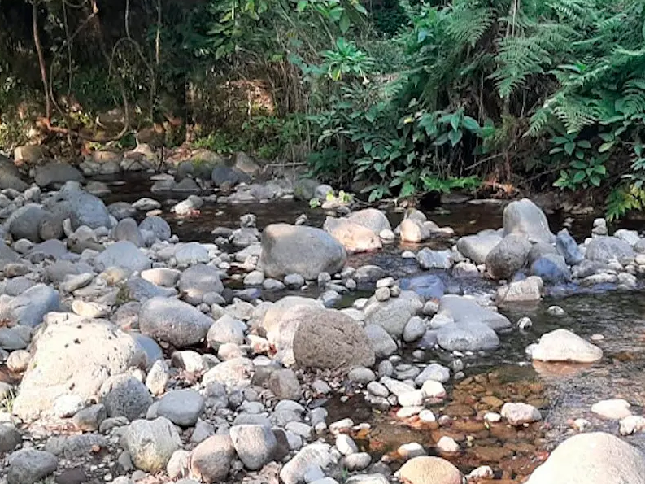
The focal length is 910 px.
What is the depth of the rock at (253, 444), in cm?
352.1
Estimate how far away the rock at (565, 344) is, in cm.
470.7
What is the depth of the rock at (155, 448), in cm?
351.4
